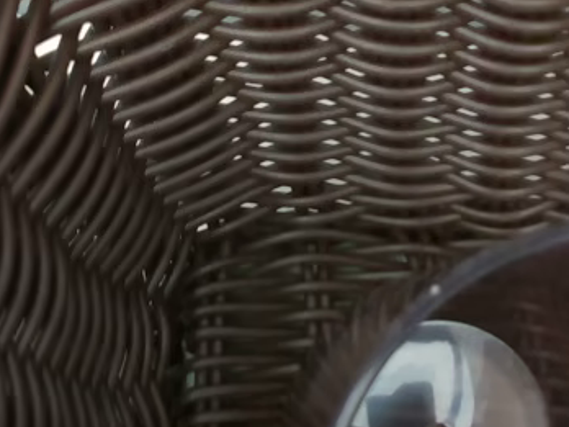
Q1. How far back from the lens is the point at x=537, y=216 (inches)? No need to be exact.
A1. 9 inches

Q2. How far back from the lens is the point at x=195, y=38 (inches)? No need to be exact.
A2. 7 inches

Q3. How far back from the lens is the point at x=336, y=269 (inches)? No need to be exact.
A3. 9 inches

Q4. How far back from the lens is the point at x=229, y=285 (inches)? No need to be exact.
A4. 9 inches

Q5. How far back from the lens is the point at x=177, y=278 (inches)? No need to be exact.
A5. 9 inches

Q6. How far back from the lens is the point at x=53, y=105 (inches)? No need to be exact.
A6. 7 inches

